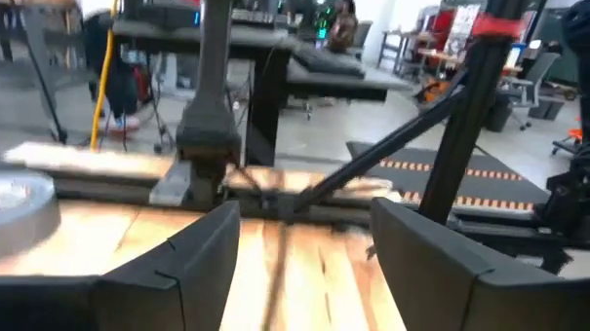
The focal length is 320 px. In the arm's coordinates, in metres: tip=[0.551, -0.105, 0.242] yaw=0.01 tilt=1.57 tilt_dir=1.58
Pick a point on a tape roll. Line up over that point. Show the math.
Tape roll: pixel (12, 205)
Where the gripper would land: below the picture
Gap right in the picture ≈ -0.325 m
Gap up in the picture ≈ 0.241 m
Picture right, in the arm's axes = (cos(yaw), sin(yaw)) = (cos(0.01), sin(0.01)) = (1.000, 0.010)
Picture up, in the arm's axes = (-sin(yaw), cos(yaw)) = (-0.010, 1.000)
Move = gap right × picture right + gap up × picture up = -0.325 × (1.000, 0.010) + 0.241 × (-0.010, 1.000) = (-0.327, 0.238) m
Goal = tip + move = (0.551, -0.105) + (-0.327, 0.238) = (0.224, 0.133) m
Distance to move = √((-0.327)² + 0.238²) = 0.404 m
Lined up to begin with (within 0.02 m)? 0.404 ≥ 0.02, so no
